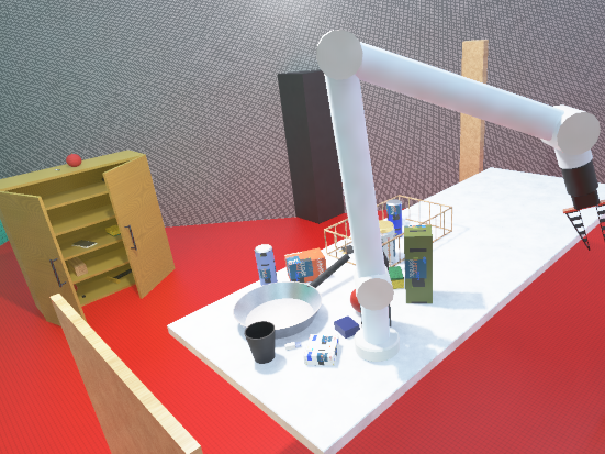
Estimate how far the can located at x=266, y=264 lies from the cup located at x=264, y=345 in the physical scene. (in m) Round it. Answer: 0.3 metres
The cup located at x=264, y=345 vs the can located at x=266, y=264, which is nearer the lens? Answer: the cup
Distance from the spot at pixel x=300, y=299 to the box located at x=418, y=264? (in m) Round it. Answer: 0.4 metres
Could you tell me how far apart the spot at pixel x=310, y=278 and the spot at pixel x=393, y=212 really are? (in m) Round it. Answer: 0.4 metres
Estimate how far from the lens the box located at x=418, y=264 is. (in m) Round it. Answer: 1.2 metres
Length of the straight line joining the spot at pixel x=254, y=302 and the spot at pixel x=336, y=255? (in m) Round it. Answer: 0.4 metres
